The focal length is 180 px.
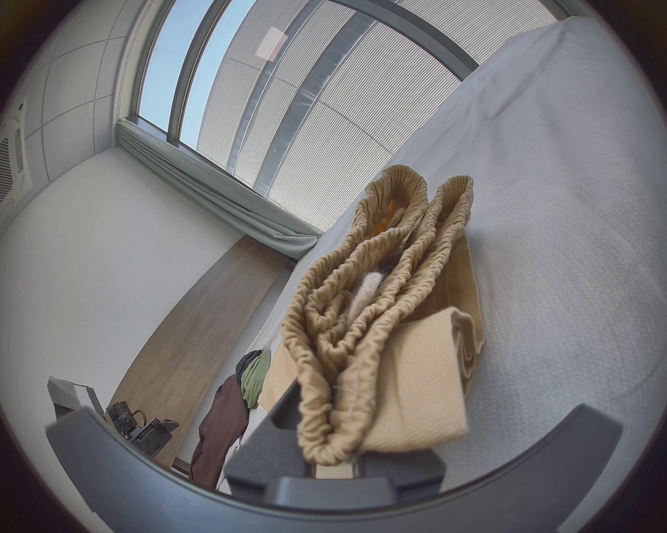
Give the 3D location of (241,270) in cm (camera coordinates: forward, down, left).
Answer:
(111.6, 1.8, 60.3)

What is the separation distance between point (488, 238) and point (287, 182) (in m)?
1.197

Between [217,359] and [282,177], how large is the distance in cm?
113.3

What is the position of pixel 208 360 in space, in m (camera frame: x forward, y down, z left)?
(0.727, 0.462, 0.615)

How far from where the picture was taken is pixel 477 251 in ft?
0.345

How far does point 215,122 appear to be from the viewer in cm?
93.3

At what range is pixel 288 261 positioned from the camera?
135.4 cm

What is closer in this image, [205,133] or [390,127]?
[390,127]

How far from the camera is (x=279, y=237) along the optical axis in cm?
118.1

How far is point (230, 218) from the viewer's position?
1.151 metres

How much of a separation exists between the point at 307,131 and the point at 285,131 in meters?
0.146

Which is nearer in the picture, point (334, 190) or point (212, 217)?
point (334, 190)

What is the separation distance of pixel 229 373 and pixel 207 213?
3.839 feet

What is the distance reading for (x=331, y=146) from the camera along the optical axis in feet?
2.999

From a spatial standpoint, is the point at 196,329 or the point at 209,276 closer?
the point at 196,329

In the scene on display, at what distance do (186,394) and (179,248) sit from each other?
876 millimetres

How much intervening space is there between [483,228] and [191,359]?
1098 millimetres

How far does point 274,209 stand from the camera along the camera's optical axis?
1129mm

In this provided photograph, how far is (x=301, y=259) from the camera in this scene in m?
1.273

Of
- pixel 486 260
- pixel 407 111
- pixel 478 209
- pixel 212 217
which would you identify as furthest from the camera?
pixel 212 217

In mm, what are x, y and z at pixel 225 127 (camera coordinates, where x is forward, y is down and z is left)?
(945, -982, 745)

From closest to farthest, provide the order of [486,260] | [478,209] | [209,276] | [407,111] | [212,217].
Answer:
[486,260]
[478,209]
[407,111]
[209,276]
[212,217]

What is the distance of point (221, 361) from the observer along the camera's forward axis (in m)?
0.758
